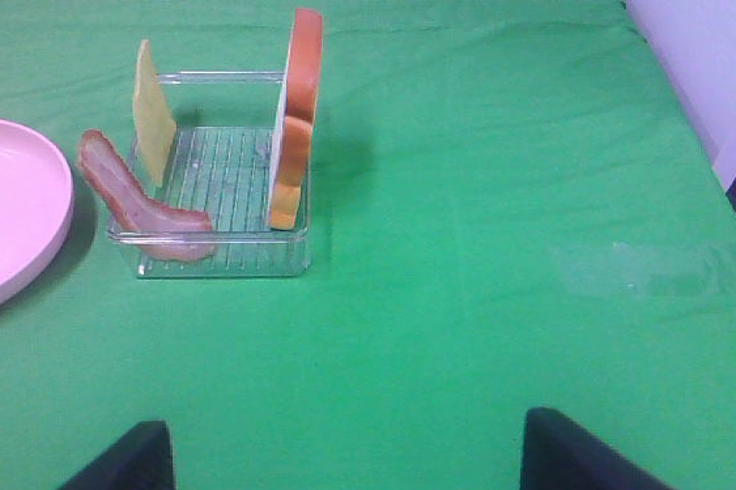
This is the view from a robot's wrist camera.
lateral move to align with the bacon strip at (140, 214) ... left by 12.9 centimeters
the bacon strip at (140, 214) offset from the gripper tips along pointing direction ... 33.9 centimeters
